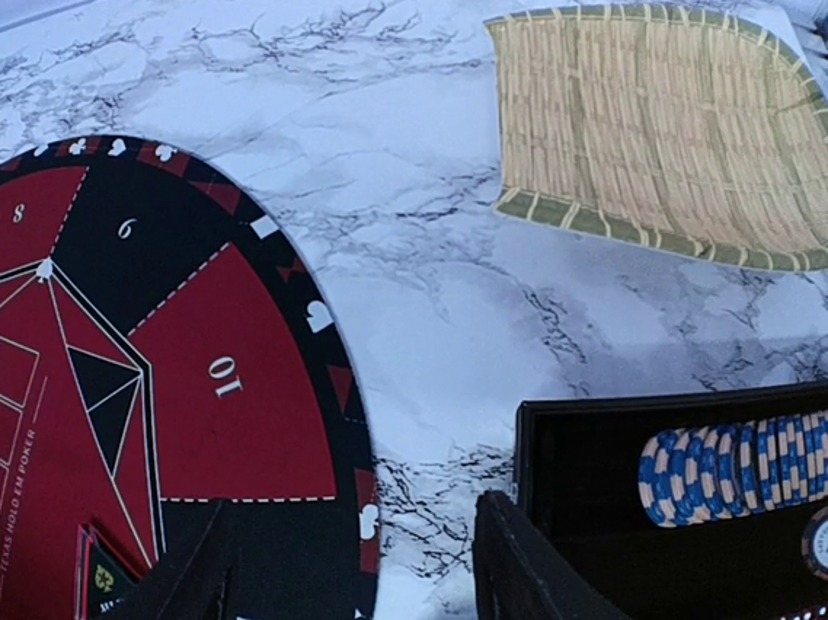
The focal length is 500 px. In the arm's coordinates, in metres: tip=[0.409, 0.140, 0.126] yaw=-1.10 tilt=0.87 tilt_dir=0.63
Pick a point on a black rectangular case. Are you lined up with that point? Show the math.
Black rectangular case: pixel (582, 475)
Where the gripper would land if lowered straight down: (405, 495)
Error right in the picture ≈ 0.069 m
Error up in the picture ≈ 0.003 m
Picture right, in the arm's axes = (cos(yaw), sin(yaw)) = (cos(-1.10), sin(-1.10)) = (0.454, -0.891)
Picture up, in the arm's axes = (-sin(yaw), cos(yaw)) = (0.891, 0.454)
Move = error right · picture right + error up · picture up = 0.069 · (0.454, -0.891) + 0.003 · (0.891, 0.454) = (0.034, -0.060) m
Goal = tip + move = (0.409, 0.140) + (0.034, -0.060) = (0.443, 0.080) m
Length of the move = √(0.034² + (-0.060)²) = 0.069 m
Lined up (within 0.02 m)? 0.069 ≥ 0.02, so no
